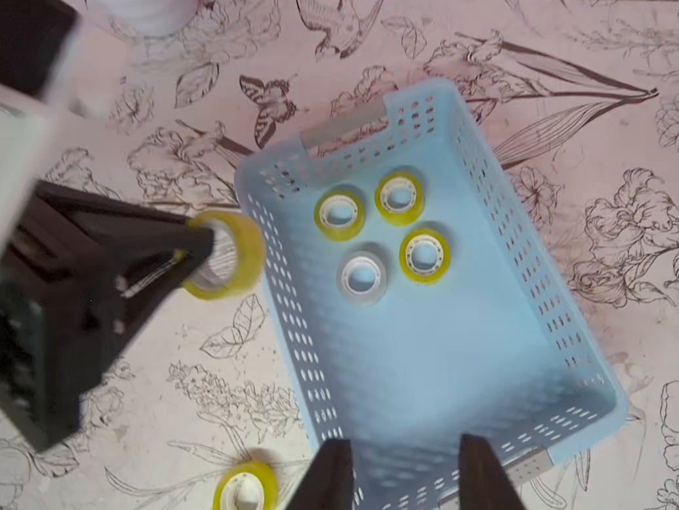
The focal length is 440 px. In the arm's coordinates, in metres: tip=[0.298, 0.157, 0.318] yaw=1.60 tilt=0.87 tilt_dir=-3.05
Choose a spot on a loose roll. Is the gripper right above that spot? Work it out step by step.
Loose roll: at (222, 503)
Where the gripper would land: (431, 427)
Gap right in the image ≈ -0.170 m
Gap up in the image ≈ -0.054 m
Image right, in the arm's axes = (cos(yaw), sin(yaw)) = (cos(1.60), sin(1.60)) = (-0.029, 1.000)
Image up, in the arm's axes = (-sin(yaw), cos(yaw)) = (-1.000, -0.029)
Move = gap right × image right + gap up × image up = -0.170 × (-0.029, 1.000) + (-0.054) × (-1.000, -0.029) = (0.059, -0.168) m
Target = tip + move = (0.298, 0.157) + (0.059, -0.168) = (0.357, -0.011) m
Length of the move = √(0.059² + (-0.168)²) = 0.178 m
Lined up (within 0.02 m)? 0.178 ≥ 0.02, so no
